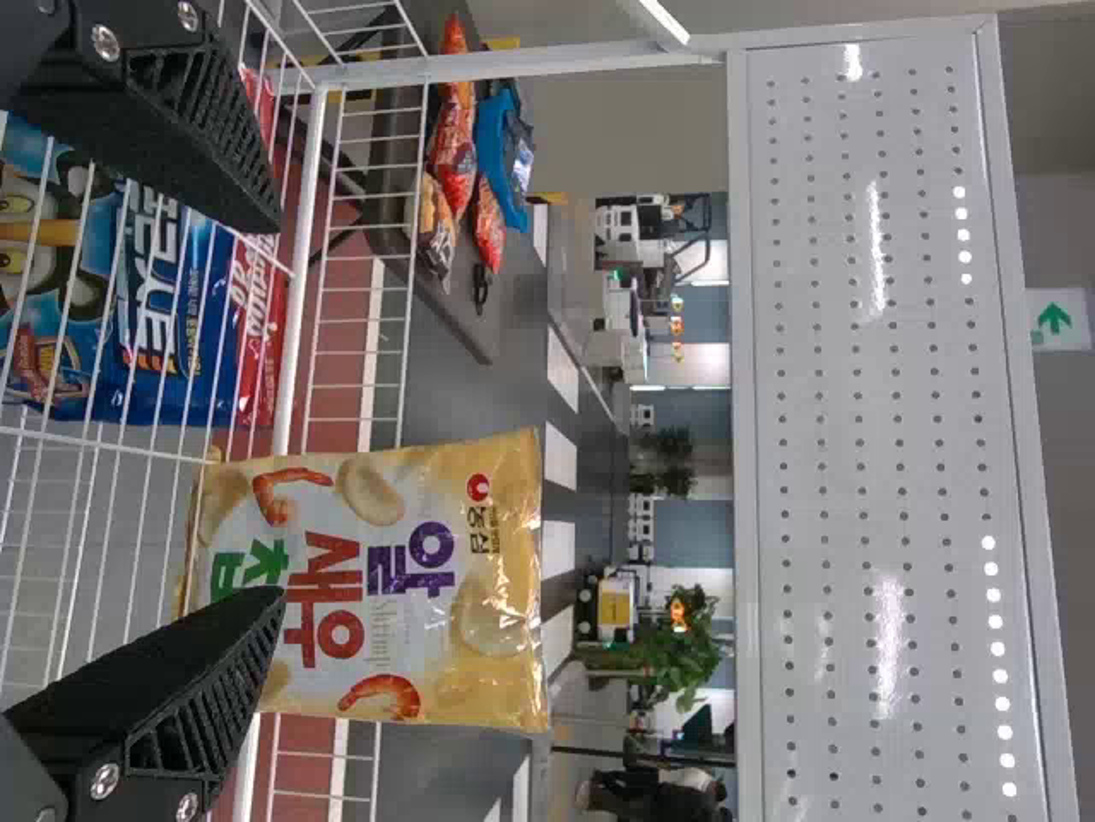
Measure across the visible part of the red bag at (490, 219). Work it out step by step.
Actual size: about 19.7 cm
Edge pixels: (490, 185), (490, 268)
Size in the image = 268 - 185 = 83 px
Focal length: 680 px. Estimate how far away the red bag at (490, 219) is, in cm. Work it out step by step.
Depth = focal length * actual size / size in the image = 680 * 19.7 / 83 = 161.4 cm
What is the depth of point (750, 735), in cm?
42.1
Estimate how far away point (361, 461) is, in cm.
42.8
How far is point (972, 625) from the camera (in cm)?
41.3
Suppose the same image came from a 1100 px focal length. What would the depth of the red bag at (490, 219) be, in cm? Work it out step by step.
Depth = focal length * actual size / size in the image = 1100 * 19.7 / 83 = 261.1 cm
